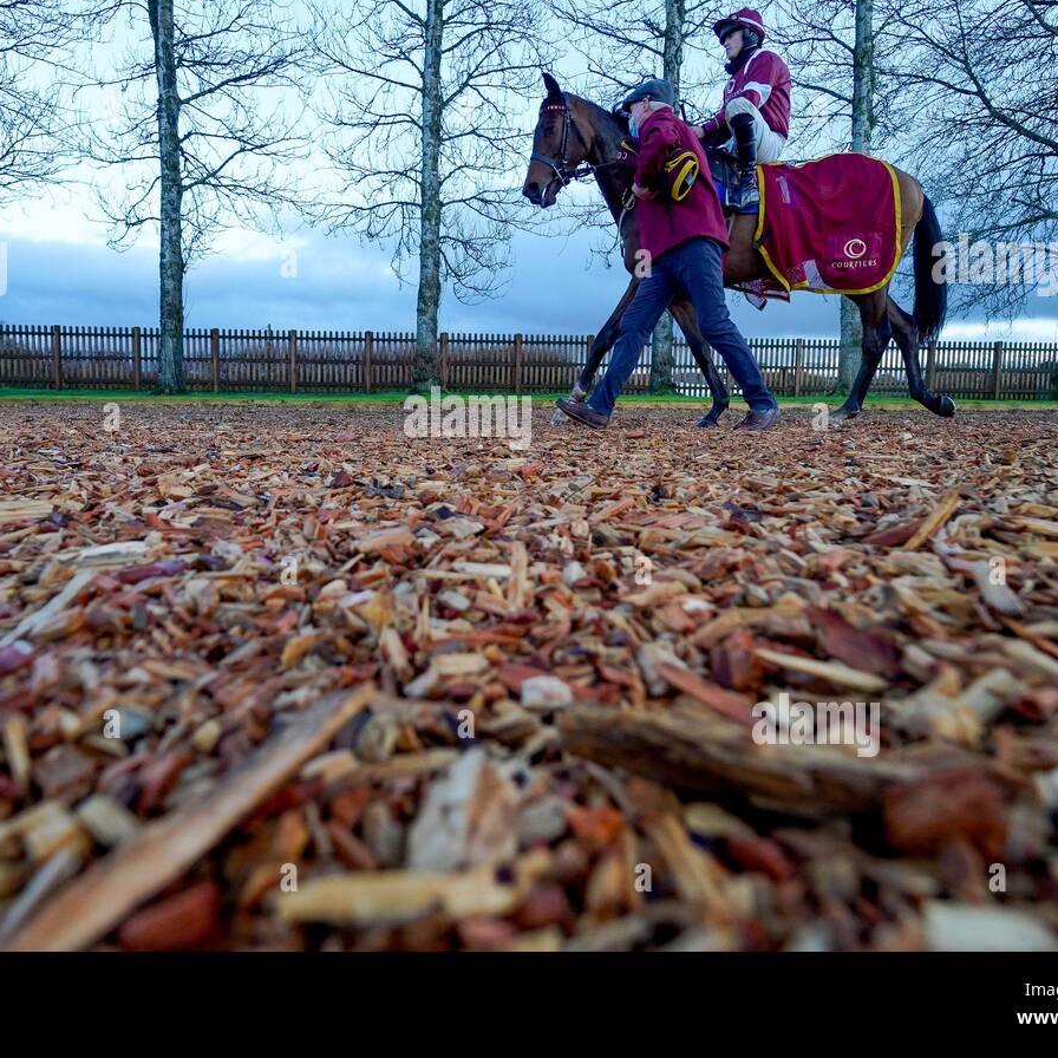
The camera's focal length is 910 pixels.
Operator: Range to the handler in feet? Just the number.
Robot: 14.3
Operator: Range to the blue jeans in feet? Just the number.
Robot: 13.9
Operator: Range to point (814, 850) in feet? Just the number.
Robot: 4.9
Operator: Range to point (739, 154) in feet? Just the number.
Robot: 16.8
Operator: Range to point (536, 822) in feet? Just the number.
Robot: 5.0
